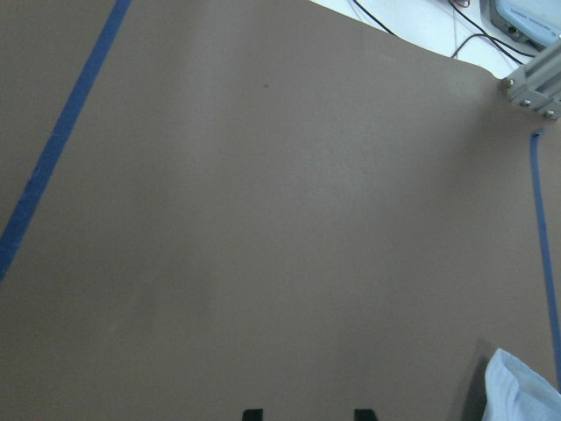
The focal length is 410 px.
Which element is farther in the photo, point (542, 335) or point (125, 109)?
point (542, 335)

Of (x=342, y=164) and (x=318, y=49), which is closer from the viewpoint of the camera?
(x=342, y=164)

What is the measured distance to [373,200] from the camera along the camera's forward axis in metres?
0.318

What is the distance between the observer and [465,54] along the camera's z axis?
23.93 inches

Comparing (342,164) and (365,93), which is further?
(365,93)

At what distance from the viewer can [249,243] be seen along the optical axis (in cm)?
27.0

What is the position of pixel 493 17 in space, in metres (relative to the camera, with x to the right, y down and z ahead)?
(0.345, -0.316, 0.658)

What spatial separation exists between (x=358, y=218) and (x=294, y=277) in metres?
0.072

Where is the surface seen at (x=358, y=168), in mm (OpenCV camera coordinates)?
(61, -35, 325)

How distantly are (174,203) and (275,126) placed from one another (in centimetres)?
10.1

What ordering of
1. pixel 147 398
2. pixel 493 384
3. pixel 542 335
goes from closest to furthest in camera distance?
pixel 147 398
pixel 493 384
pixel 542 335

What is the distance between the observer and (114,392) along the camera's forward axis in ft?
0.701

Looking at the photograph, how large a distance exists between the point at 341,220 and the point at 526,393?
187 millimetres

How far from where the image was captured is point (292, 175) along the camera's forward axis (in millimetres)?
301

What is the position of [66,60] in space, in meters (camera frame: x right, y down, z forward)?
(-0.145, -0.103, 0.275)

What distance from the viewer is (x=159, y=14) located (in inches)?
12.42

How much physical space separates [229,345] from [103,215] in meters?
0.108

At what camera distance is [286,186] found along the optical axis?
0.973 ft

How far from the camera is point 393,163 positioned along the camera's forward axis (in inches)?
13.37

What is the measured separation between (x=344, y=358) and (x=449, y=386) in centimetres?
8.1

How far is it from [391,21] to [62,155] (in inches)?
19.60

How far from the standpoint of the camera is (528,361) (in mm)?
311

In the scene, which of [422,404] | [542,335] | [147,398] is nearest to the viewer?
[147,398]
